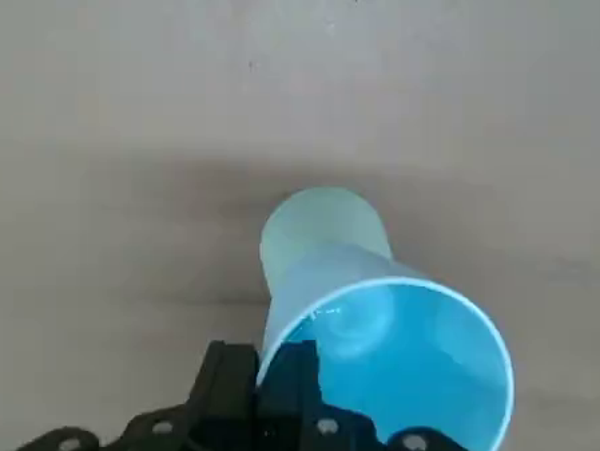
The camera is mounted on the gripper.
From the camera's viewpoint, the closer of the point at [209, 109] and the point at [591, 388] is the point at [209, 109].
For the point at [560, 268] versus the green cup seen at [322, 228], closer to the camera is the green cup seen at [322, 228].
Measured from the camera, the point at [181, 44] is 27.7 centimeters away.
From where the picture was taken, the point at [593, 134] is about 30.1 centimeters away.
